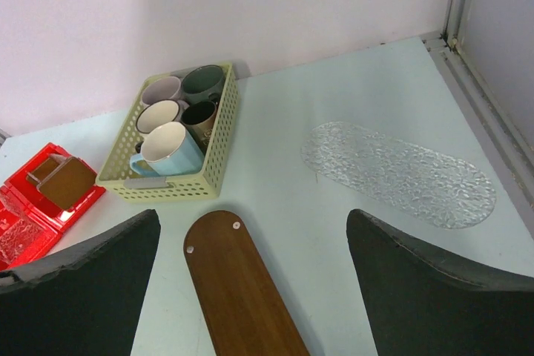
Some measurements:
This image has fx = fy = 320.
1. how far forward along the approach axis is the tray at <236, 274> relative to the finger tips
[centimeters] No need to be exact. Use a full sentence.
The approach depth from the fingertips to the tray at <236, 274> is about 9 centimeters.
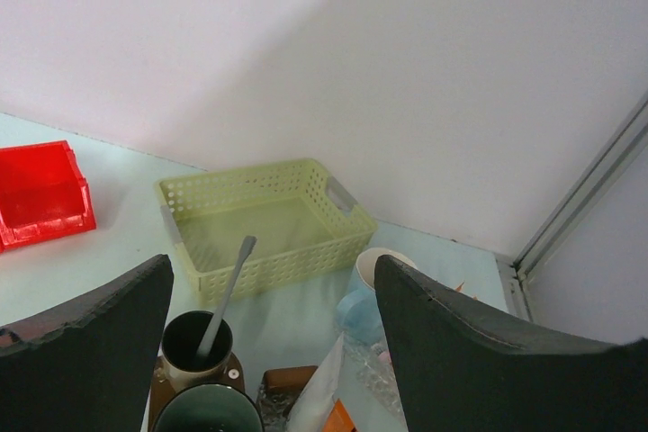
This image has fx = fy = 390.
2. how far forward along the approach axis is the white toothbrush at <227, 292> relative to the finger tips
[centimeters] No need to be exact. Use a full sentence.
The approach depth from the fingertips to the white toothbrush at <227, 292> is about 10 centimeters.
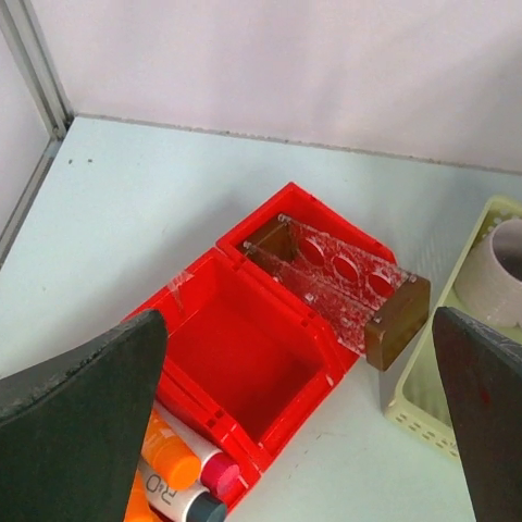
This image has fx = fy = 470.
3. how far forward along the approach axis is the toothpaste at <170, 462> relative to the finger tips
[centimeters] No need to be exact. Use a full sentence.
The approach depth from the fingertips to the toothpaste at <170, 462> is about 3 centimeters.
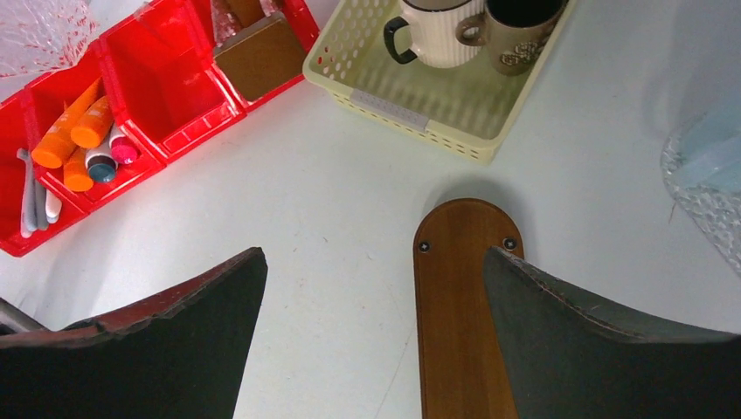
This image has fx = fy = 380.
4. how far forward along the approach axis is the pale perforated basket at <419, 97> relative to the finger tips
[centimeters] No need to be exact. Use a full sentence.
The approach depth from the fingertips to the pale perforated basket at <419, 97> is about 29 centimeters.
